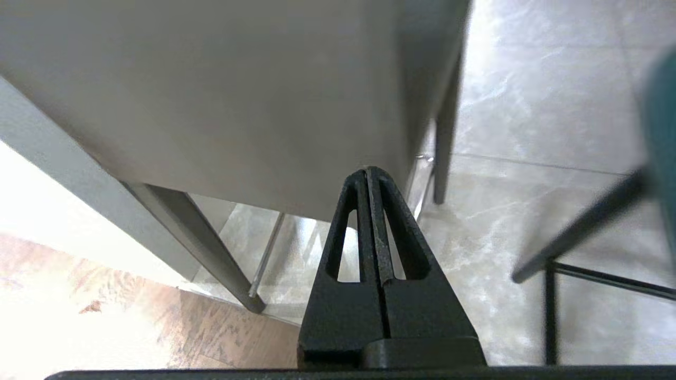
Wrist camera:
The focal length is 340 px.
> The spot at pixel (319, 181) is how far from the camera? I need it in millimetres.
266 millimetres.
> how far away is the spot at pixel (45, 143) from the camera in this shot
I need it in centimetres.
54.4 centimetres.
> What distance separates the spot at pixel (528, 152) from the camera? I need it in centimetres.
98.8 centimetres.
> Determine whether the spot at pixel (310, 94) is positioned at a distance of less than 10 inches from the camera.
Yes.
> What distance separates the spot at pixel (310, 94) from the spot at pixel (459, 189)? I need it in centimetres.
83.9 centimetres.
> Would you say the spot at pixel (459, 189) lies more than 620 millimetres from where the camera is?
Yes.
